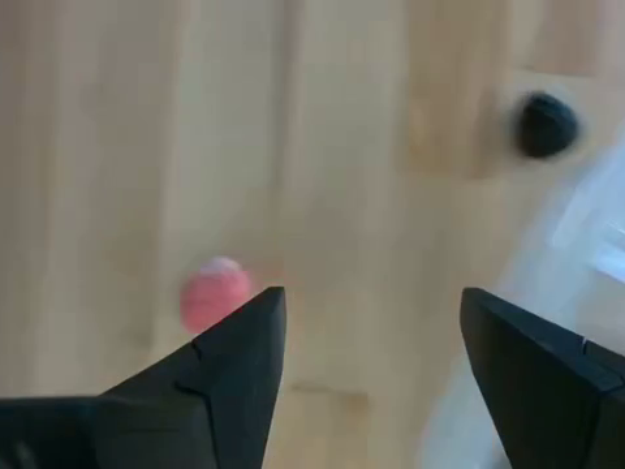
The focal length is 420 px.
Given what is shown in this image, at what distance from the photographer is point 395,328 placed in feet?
0.574

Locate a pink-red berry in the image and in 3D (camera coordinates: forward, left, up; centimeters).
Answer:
(212,293), at (17.6, 4.0, -2.4)

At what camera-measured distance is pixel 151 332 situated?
6.96 inches

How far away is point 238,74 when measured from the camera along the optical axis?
6.90 inches

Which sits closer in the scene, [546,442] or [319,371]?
[546,442]

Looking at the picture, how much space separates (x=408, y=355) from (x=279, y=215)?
79 millimetres

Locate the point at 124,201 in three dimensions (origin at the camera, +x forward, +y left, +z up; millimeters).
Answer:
(176, 75, 13)

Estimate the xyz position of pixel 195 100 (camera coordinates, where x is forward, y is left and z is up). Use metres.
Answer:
(0.176, 0.047, 0.054)

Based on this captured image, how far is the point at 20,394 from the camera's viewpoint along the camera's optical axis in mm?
179

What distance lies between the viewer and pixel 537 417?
0.239 feet

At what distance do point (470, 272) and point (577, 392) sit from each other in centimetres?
11.5

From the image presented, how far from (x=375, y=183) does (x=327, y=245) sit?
33 mm

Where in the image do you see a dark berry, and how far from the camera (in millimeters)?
[543,124], 173 millimeters

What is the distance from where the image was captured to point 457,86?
174 mm

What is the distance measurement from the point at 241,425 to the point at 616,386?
57mm

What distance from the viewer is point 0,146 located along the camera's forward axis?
0.581ft

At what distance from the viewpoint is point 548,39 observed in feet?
0.567

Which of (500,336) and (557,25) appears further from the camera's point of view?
(557,25)
